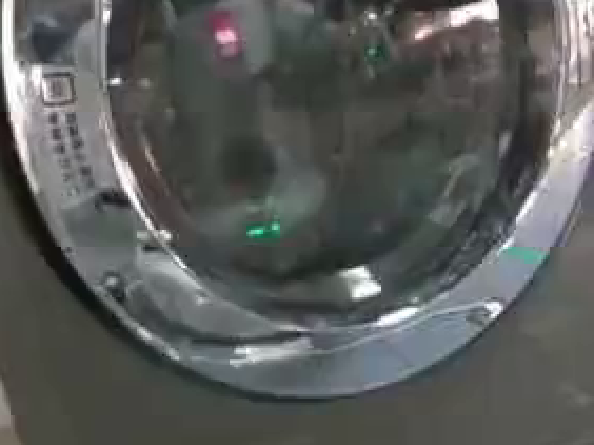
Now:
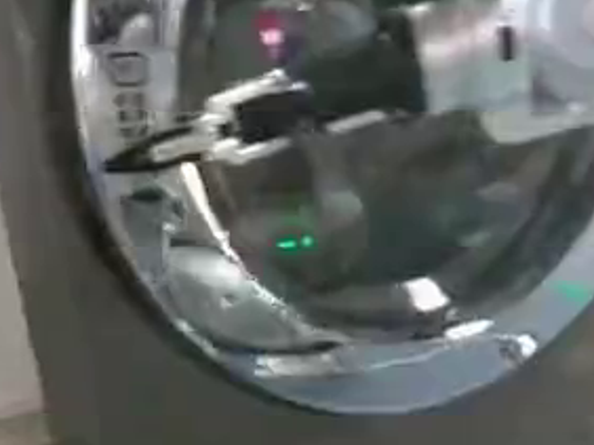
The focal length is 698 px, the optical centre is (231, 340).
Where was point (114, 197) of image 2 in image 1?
[57, 212]
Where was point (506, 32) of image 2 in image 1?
moved
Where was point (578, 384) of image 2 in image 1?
[537, 353]
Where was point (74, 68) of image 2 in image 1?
[8, 89]
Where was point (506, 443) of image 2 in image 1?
[472, 417]
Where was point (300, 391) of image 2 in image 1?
[263, 383]
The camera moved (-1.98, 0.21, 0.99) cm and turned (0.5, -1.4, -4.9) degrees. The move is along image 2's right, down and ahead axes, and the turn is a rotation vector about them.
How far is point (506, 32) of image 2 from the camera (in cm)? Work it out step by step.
Match in image 1: it moved, so can't triangulate
Depth by eye ≈ 37.1 cm
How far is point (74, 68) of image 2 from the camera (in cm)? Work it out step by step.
Match in image 1: (8, 89)
Lens distortion: small
With the camera's turn undone = (8, 89) rotated by (-0.5, 1.4, 4.9) degrees = (49, 80)
Shift in x = 49 - 74 = -25 px
Pixels from centre = 49 - 231 = -182 px
Depth = (focal length * move right - pixels from centre * move ahead) / shift = (698 * (-1.98) - (-182) * 0.99) / (-25) = (-1382.04 - (-180.18)) / (-25) = -1201.86 / (-25) = 48.1 cm
